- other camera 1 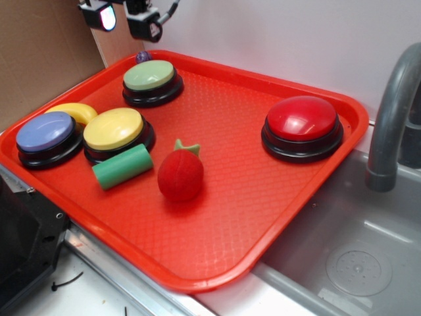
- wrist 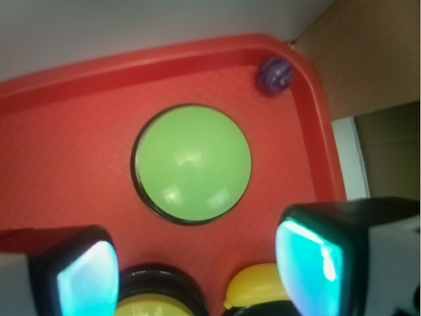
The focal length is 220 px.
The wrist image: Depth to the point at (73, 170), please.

148 millimetres

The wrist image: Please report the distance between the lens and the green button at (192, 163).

128 millimetres

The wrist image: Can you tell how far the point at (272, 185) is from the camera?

171 millimetres

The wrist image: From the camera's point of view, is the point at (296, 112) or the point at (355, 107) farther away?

the point at (296, 112)

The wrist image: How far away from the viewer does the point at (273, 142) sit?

171 millimetres

